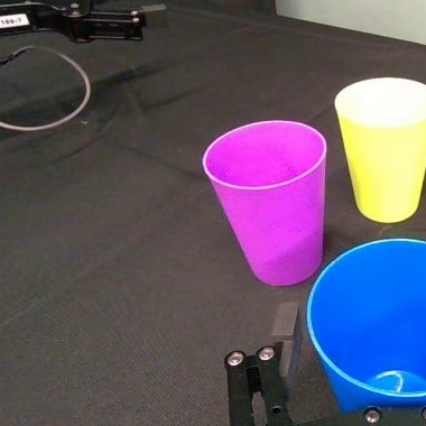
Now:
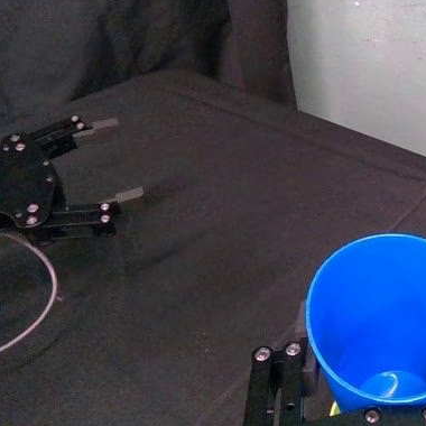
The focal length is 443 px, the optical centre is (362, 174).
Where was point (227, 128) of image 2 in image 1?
[217, 27]
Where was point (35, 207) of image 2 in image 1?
[76, 5]
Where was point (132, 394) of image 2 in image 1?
[159, 168]
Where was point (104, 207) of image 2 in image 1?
[134, 13]
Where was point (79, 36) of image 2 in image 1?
out of view
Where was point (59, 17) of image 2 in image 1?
out of view
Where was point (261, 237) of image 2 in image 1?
[258, 85]
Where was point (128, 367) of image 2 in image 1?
[152, 156]
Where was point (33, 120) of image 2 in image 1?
hidden
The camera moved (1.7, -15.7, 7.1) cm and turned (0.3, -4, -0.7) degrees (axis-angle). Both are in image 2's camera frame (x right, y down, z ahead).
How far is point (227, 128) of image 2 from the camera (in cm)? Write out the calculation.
Match in image 1: (217, 27)
Lens distortion: small
Without the rotation = (217, 27) rotated by (-0.3, 4, 0.7) degrees = (252, 31)
Parallax in y = 31 − 128 = -97 px
Pixels from centre = 31 − 174 = -143 px
Depth = (focal length × move down − pixels from centre × move ahead) ÷ parallax = (443 × (-15.7) − (-143) × 7.1) ÷ (-97) = (-6955.1 − (-1015.3)) ÷ (-97) = -5939.8 ÷ (-97) = 61.2 cm
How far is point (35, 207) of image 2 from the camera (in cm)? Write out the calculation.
Match in image 1: (76, 5)
Lens distortion: small
Without the rotation = (76, 5) rotated by (-0.3, 4, 0.7) degrees = (120, 11)
Parallax in y = 11 − 207 = -196 px
Pixels from centre = 11 − 174 = -163 px
Depth = (focal length × move down − pixels from centre × move ahead) ÷ parallax = (443 × (-15.7) − (-163) × 7.1) ÷ (-196) = (-6955.1 − (-1157.3)) ÷ (-196) = -5797.8 ÷ (-196) = 29.6 cm
